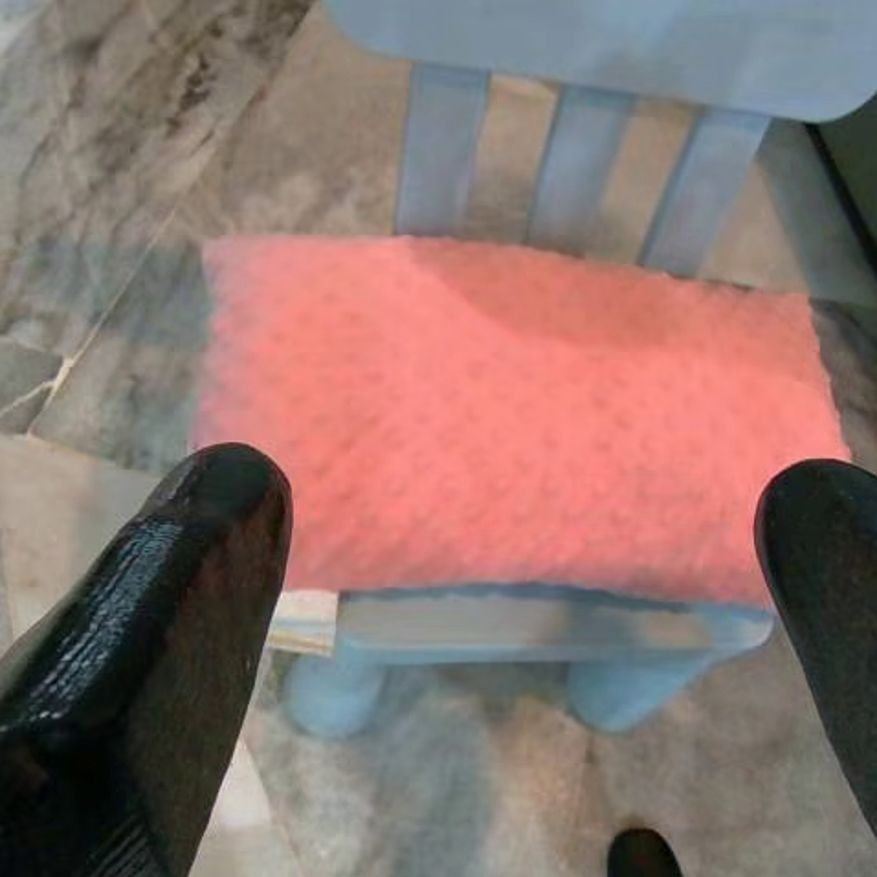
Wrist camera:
length estimate for the pink fabric:
0.382 meters.
